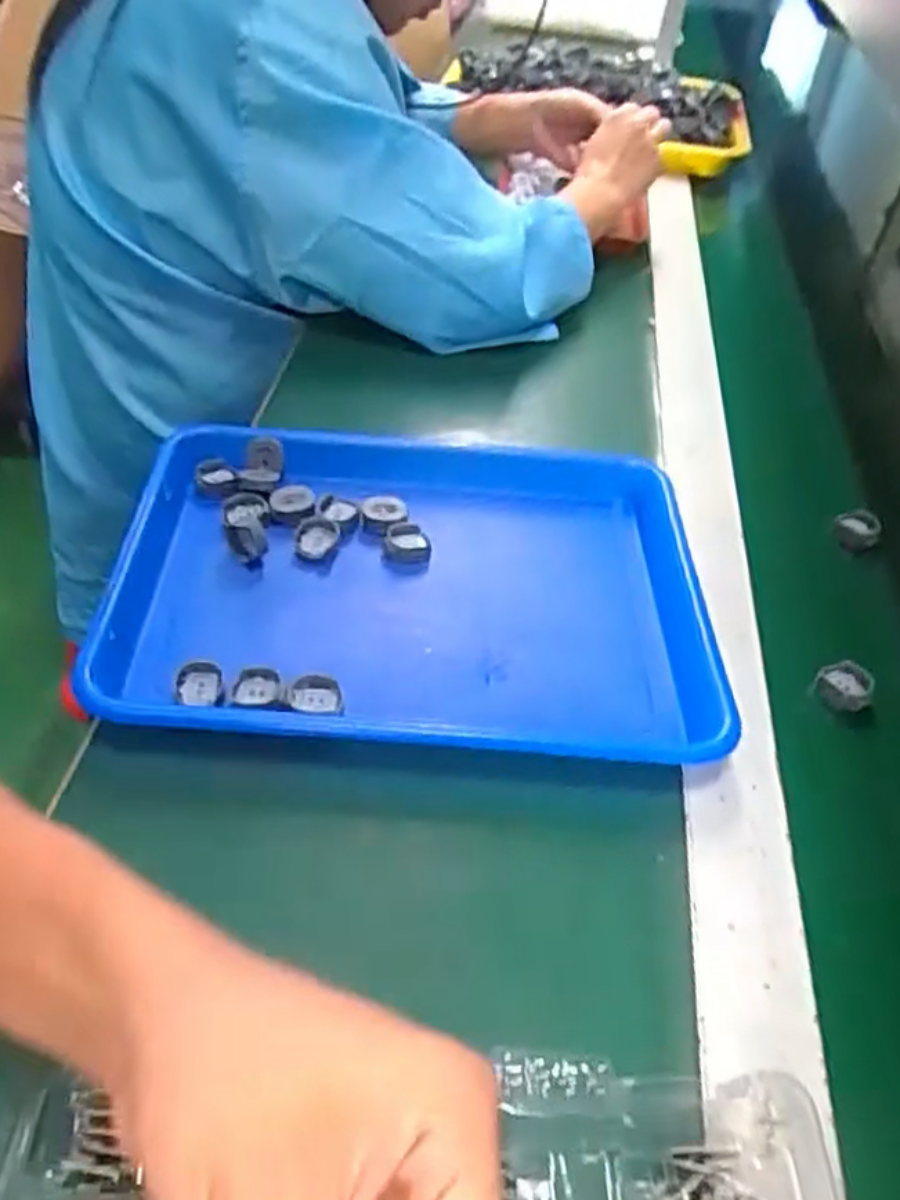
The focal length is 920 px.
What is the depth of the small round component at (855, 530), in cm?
62.3
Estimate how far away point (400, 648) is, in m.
0.515
